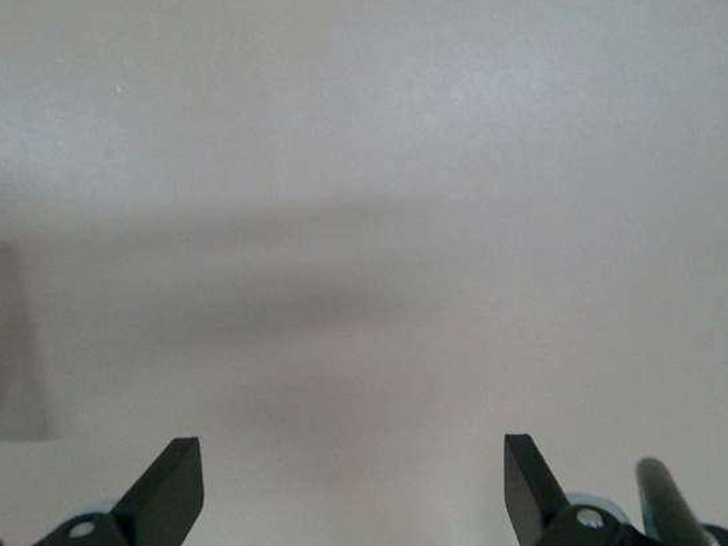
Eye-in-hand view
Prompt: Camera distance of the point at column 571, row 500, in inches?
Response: Somewhere near 24.2 inches.

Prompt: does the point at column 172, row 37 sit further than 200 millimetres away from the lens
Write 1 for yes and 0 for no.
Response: 1

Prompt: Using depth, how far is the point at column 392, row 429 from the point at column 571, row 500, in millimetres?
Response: Just about 235 millimetres.

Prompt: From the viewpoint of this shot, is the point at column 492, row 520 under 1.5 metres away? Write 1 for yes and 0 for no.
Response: 1

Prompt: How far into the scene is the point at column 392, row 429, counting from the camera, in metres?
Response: Close to 0.611 metres.

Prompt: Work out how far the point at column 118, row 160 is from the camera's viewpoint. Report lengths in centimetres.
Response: Depth: 55.4 centimetres.

